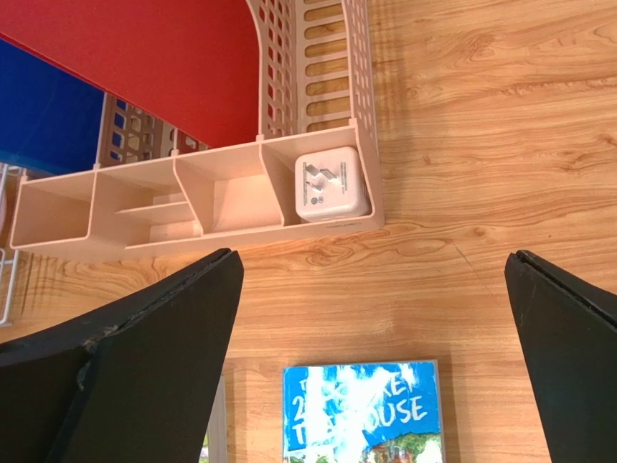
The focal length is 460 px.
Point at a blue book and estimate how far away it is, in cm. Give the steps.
Location: (360, 408)
Opposite edges: (283, 412), (440, 412)
Size in the image = 440 - 283 = 157 px
Real size ≈ 12.8 cm
Depth = focal length × real size / size in the image = 460 × 12.8 / 157 = 37.5 cm
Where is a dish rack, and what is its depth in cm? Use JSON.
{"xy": [140, 209], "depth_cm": 41.9}
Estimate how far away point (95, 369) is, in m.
0.07
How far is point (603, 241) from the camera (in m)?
0.38
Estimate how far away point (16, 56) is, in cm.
33.7
